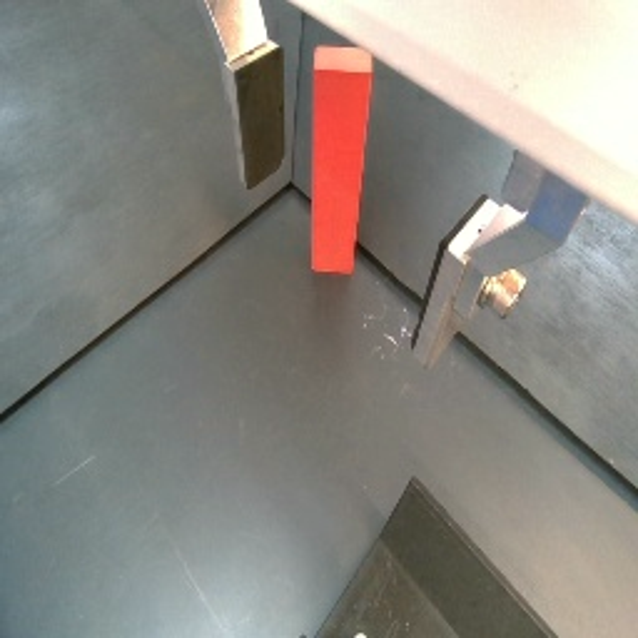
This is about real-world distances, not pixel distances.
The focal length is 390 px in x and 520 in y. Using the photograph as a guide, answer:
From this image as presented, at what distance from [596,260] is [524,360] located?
0.244ft

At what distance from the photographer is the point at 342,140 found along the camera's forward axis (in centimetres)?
29.2

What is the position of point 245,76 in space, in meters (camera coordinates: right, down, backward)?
(-0.020, -0.057, -0.120)

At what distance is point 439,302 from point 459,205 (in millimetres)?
240

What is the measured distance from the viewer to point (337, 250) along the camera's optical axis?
14.23 inches

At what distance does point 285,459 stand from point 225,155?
9.15 inches

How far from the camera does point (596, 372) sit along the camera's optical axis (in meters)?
0.286

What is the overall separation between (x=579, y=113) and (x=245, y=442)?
27.1cm

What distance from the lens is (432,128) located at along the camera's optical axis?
1.151ft

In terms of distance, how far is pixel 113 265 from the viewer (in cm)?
33.8

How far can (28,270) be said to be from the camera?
0.305 meters

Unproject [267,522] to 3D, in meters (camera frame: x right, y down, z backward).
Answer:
(-0.030, 0.105, -0.272)

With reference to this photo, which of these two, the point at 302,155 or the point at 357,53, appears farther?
the point at 302,155

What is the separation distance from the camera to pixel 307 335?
1.132 feet

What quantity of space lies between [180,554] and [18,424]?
0.158 m

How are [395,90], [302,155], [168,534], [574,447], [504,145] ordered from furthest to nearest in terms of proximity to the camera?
[302,155], [395,90], [504,145], [574,447], [168,534]

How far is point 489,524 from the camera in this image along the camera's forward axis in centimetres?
27.2

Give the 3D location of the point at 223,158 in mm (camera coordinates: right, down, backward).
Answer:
(-88, -122, -386)

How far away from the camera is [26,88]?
301 millimetres

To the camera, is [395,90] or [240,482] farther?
[395,90]

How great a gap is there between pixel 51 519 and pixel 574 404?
38.7 cm

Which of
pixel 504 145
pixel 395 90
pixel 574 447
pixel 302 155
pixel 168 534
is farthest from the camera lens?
pixel 302 155

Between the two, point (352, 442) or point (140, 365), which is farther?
point (140, 365)
